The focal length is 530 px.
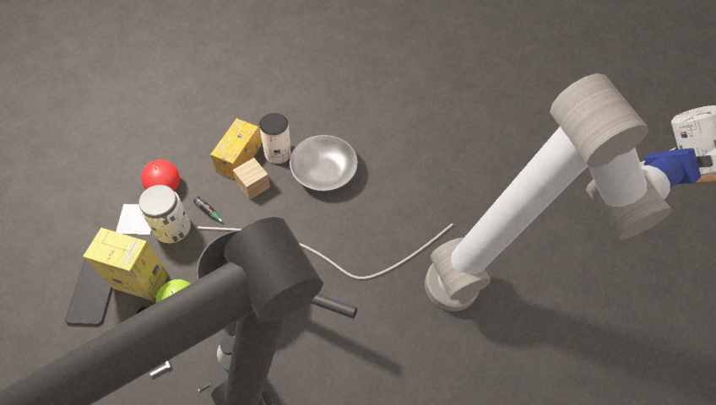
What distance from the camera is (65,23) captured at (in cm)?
151.7

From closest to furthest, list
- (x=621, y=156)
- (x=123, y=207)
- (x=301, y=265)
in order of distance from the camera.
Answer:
(x=301, y=265)
(x=621, y=156)
(x=123, y=207)

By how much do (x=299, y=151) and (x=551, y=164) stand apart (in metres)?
0.671

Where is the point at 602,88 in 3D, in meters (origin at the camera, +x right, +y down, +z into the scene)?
(0.329, -0.154, 0.708)

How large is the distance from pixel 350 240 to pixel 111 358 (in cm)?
73.0

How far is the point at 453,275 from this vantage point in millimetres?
1030

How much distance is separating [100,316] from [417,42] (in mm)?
1095

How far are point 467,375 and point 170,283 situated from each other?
624 mm

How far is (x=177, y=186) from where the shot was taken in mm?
1253

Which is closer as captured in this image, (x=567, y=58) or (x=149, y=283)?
(x=149, y=283)

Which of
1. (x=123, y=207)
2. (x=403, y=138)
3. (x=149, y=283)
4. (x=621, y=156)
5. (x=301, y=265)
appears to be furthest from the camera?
(x=403, y=138)

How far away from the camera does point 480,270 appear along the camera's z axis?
101.6 centimetres

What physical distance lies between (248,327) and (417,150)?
831mm

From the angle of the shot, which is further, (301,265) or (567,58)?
(567,58)

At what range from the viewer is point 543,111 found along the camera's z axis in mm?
1426

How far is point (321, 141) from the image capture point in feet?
4.291

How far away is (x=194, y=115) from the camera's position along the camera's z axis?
1.366 m

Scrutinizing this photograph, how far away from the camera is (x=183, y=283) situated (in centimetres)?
106.2

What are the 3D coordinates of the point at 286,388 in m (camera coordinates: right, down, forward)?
(-0.139, 0.364, 1.029)

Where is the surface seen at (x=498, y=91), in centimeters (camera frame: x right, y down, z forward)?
(38.9, -30.7, 145.6)

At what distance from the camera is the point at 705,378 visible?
3.528 ft

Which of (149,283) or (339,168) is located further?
(339,168)

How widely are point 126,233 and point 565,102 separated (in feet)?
3.113
